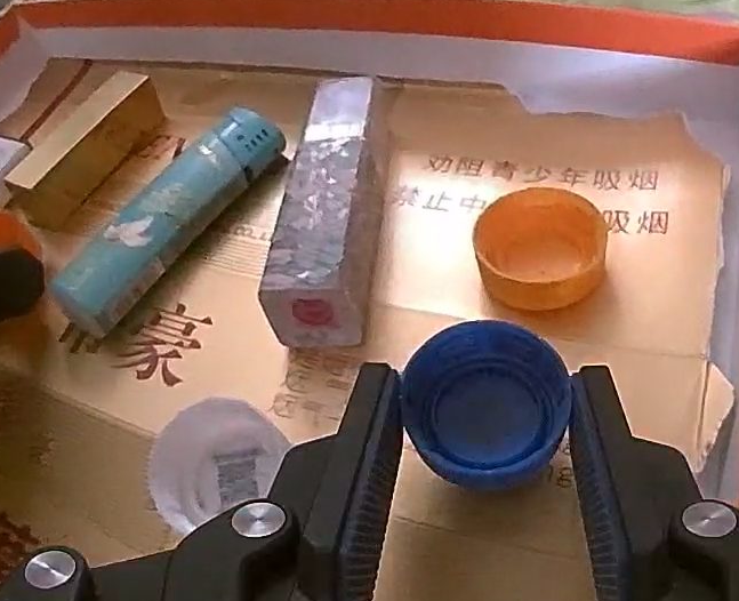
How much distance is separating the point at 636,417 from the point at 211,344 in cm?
10.0

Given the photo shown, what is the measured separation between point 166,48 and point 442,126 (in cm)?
12.0

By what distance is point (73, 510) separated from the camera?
0.155 meters

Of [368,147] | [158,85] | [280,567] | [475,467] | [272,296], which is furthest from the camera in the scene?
[158,85]

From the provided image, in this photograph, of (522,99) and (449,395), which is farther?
(522,99)

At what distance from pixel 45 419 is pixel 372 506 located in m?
0.116

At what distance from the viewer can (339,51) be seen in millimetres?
220

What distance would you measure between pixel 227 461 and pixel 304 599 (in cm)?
7.7

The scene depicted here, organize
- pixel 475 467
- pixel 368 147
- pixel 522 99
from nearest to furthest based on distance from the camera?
pixel 475 467 → pixel 368 147 → pixel 522 99

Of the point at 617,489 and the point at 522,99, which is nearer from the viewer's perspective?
the point at 617,489

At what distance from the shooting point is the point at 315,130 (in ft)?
0.604

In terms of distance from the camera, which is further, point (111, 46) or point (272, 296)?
point (111, 46)

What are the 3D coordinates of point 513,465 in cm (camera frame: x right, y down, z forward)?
(2.4, 2.9, 12.0)

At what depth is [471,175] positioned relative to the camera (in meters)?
0.188

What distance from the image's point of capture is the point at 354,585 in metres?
0.079

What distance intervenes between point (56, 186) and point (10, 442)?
0.271ft

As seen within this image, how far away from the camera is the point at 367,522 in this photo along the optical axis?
3.45 inches

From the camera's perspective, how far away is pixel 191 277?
0.187 meters

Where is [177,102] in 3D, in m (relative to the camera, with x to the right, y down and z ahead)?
(-0.071, -0.069, 0.241)

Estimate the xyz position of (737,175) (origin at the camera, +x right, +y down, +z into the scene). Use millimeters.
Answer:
(93, -30, 160)

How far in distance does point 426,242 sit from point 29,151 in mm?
153

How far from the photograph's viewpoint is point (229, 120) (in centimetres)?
20.7

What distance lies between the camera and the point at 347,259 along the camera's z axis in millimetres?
156
